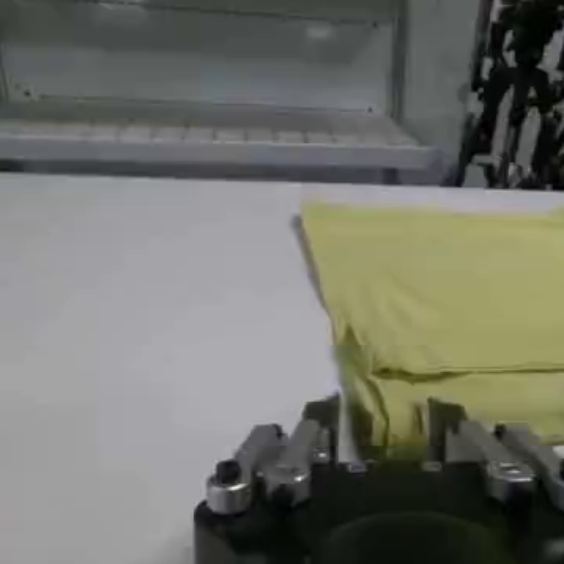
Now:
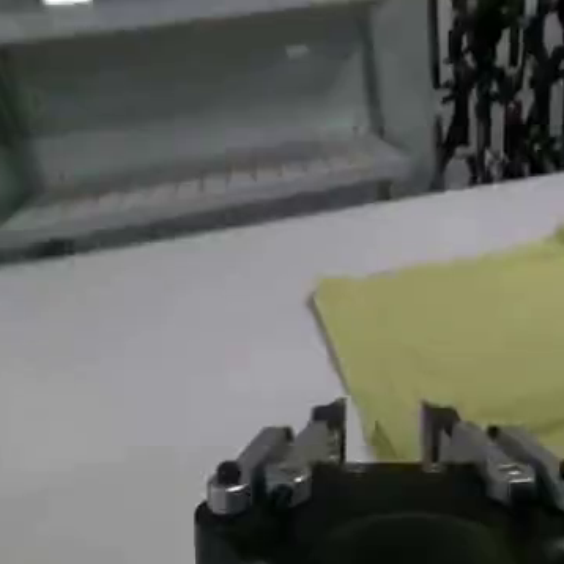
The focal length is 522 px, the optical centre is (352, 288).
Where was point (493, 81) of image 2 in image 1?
[532, 87]
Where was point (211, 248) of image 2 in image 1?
[163, 195]
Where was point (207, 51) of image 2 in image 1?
out of view
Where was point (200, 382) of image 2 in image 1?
[64, 390]
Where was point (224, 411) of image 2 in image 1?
[79, 459]
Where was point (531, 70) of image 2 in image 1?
out of view
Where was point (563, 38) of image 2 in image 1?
out of view
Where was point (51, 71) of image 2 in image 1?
out of view
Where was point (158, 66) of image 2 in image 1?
out of view
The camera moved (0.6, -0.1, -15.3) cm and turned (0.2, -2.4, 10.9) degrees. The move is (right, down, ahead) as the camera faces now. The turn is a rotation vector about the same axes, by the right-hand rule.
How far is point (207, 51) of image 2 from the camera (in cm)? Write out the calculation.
Same point in image 1: out of view, so can't triangulate
Estimated depth ≈ 132.0 cm
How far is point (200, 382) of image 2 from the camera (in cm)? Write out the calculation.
Same point in image 1: (64, 390)
Lens distortion: small
With the camera's turn undone = (64, 390) rotated by (-0.2, 2.4, -10.9) degrees = (115, 439)
Shift in x = 115 - 200 = -85 px
Pixels from centre = 115 - 352 = -237 px
Depth = (focal length · move right - pixels from centre · move ahead) / shift = (522 · 0.6 - (-237) · (-15.3)) / (-85) = (313.2 - 3626.1) / (-85) = -3312.9 / (-85) = 39.0 cm
